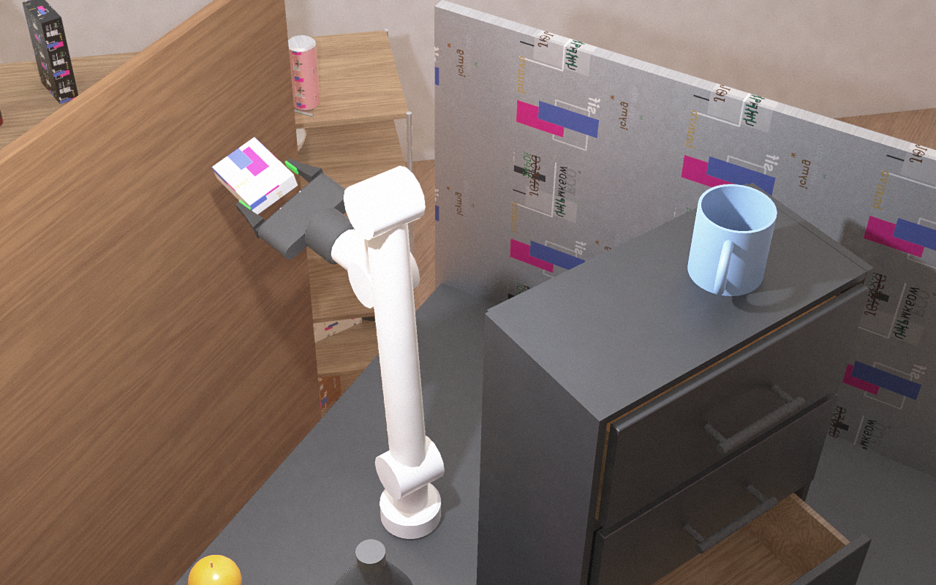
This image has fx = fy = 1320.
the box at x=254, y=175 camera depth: 1.7 metres.
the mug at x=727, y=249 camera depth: 1.3 metres.
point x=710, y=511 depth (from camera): 1.4 metres.
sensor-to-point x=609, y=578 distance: 1.4 metres.
